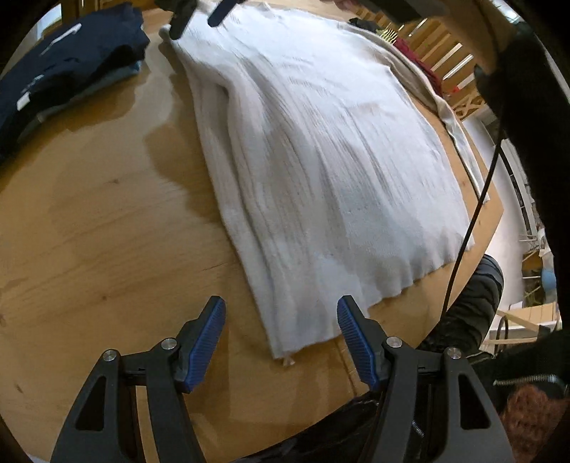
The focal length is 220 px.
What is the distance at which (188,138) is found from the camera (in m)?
0.16

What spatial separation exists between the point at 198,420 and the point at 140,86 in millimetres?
310

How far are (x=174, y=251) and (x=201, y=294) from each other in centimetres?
3.4

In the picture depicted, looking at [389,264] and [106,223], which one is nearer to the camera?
[106,223]

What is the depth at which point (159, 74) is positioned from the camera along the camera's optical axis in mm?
158

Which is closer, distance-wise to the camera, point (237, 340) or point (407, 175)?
point (237, 340)

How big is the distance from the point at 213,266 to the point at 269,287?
0.04 metres

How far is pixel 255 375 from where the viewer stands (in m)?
0.14

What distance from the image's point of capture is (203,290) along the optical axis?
0.448 feet

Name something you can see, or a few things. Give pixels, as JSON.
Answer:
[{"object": "dark sleeve", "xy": [534, 142]}]

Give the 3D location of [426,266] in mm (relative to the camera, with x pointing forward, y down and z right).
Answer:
(203, 27, 158)

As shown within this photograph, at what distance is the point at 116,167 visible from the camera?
131 mm

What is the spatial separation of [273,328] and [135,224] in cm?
12.1

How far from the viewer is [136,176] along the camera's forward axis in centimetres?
13.6

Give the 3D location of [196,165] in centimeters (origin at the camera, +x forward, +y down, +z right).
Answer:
(15.4, -5.9, -6.6)

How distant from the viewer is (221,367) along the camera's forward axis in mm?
131

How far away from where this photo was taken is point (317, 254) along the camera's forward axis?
155 mm

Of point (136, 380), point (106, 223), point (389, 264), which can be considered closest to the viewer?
point (136, 380)
